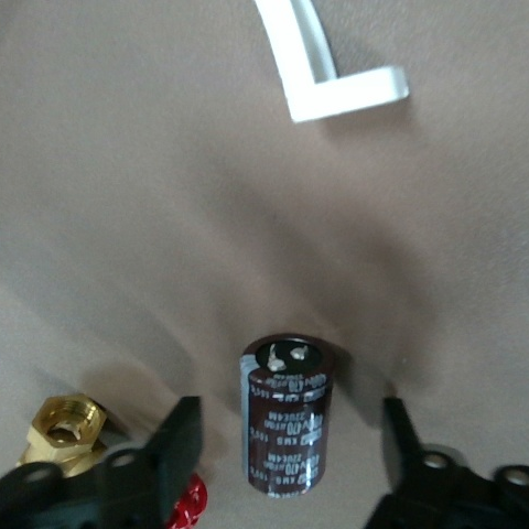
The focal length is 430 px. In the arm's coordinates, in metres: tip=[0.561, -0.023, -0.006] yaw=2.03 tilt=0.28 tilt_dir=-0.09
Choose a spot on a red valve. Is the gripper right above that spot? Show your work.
Red valve: pixel (190, 506)
Where the gripper would land: (290, 430)
Gap right in the picture ~ -0.037 m
Gap up in the picture ~ -0.024 m
Picture right, in the arm's axes = (cos(yaw), sin(yaw)) = (cos(2.03), sin(2.03)) = (-0.443, 0.896)
Picture up, in the arm's axes = (-sin(yaw), cos(yaw)) = (-0.896, -0.443)
Move = gap right * picture right + gap up * picture up = -0.037 * (-0.443, 0.896) + (-0.024) * (-0.896, -0.443) = (0.038, -0.023) m
Goal = tip + move = (0.561, -0.023) + (0.038, -0.023) = (0.599, -0.046) m
Distance to move = sqrt(0.038**2 + (-0.023)**2) = 0.044 m
Lined up (within 0.02 m)? 0.044 >= 0.02, so no
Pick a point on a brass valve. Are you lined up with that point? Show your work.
Brass valve: pixel (63, 434)
Where the gripper would land: (290, 430)
Gap right in the picture ~ -0.087 m
Gap up in the picture ~ 0.001 m
Picture right, in the arm's axes = (cos(yaw), sin(yaw)) = (cos(2.03), sin(2.03)) = (-0.443, 0.896)
Picture up, in the arm's axes = (-sin(yaw), cos(yaw)) = (-0.896, -0.443)
Move = gap right * picture right + gap up * picture up = -0.087 * (-0.443, 0.896) + 0.001 * (-0.896, -0.443) = (0.038, -0.078) m
Goal = tip + move = (0.561, -0.023) + (0.038, -0.078) = (0.599, -0.101) m
Distance to move = sqrt(0.038**2 + (-0.078)**2) = 0.087 m
Lined up (within 0.02 m)? 0.087 >= 0.02, so no
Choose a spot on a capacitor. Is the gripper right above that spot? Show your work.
Capacitor: pixel (285, 368)
Where the gripper would land: (290, 430)
Gap right in the picture ~ 0.004 m
Gap up in the picture ~ 0.040 m
Picture right, in the arm's axes = (cos(yaw), sin(yaw)) = (cos(2.03), sin(2.03)) = (-0.443, 0.896)
Picture up, in the arm's axes = (-sin(yaw), cos(yaw)) = (-0.896, -0.443)
Move = gap right * picture right + gap up * picture up = 0.004 * (-0.443, 0.896) + 0.040 * (-0.896, -0.443) = (-0.038, -0.014) m
Goal = tip + move = (0.561, -0.023) + (-0.038, -0.014) = (0.523, -0.037) m
Distance to move = sqrt((-0.038)**2 + (-0.014)**2) = 0.040 m
Lined up (within 0.02 m)? 0.040 >= 0.02, so no
